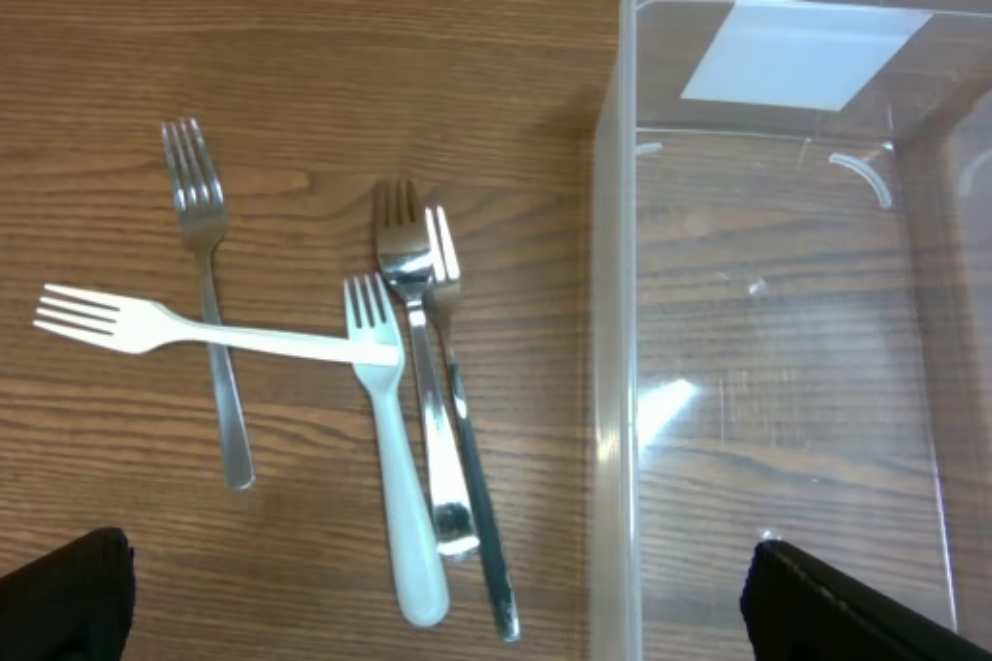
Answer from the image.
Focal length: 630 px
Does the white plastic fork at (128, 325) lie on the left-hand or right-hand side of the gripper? For the white plastic fork at (128, 325), it's left.
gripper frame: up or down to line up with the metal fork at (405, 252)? For pointing at the metal fork at (405, 252), the required vertical shift in the end effector's frame is down.
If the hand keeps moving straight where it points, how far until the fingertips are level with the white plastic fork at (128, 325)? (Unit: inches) Looks like 8.1 inches.
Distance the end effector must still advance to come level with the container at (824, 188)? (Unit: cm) About 25.9 centimeters, forward only.
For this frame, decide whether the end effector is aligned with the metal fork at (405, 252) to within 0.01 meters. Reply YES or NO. NO
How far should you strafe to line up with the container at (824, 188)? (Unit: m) Should be 0.201 meters to the right.
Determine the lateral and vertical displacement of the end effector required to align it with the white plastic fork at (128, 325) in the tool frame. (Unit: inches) It's 6.0 inches to the left and 2.2 inches down in the gripper's frame.
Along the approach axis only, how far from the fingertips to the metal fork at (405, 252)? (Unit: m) Looks like 0.224 meters.
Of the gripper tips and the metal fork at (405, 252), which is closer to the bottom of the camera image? The gripper tips are closer to the bottom edge than the metal fork at (405, 252).
